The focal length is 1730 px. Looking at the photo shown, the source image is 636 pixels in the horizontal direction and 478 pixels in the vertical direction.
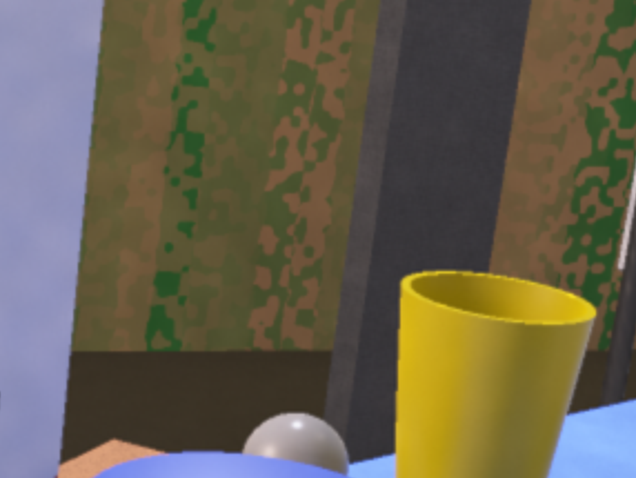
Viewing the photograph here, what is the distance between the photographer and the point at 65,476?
0.56 m

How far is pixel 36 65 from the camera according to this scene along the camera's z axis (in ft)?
0.97

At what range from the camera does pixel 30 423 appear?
1.012 ft

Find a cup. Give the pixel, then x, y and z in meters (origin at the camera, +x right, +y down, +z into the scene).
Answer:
(481, 412), at (0.055, 0.058, 0.578)

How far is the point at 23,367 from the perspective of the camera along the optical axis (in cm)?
30.6

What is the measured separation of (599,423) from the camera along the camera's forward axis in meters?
0.81
